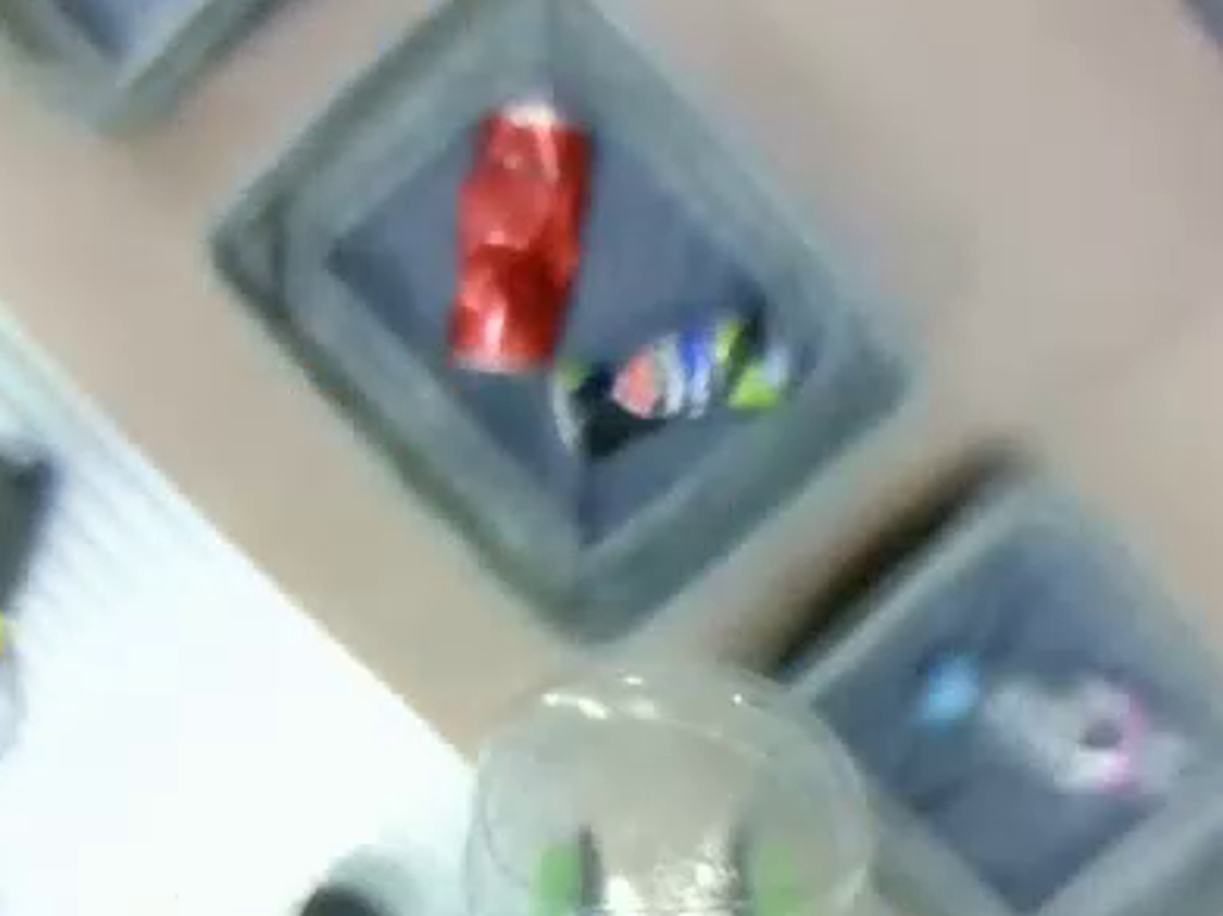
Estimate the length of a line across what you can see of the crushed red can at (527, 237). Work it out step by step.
True size ≈ 5.9 cm
Opposite edges: (458, 229), (579, 244)
Size in pixels = √((579 - 458)² + (244 - 229)²) = 122 px
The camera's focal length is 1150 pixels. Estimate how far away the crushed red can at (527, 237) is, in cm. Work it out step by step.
Distance from the camera = focal length · true size / size in pixels = 1150 · 5.9 / 122 = 55.6 cm
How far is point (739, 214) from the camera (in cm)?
53.8
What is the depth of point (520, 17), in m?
0.510
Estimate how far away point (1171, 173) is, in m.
0.514
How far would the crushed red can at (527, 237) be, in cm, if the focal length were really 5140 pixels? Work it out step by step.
Distance from the camera = focal length · true size / size in pixels = 5140 · 5.9 / 122 = 248.6 cm
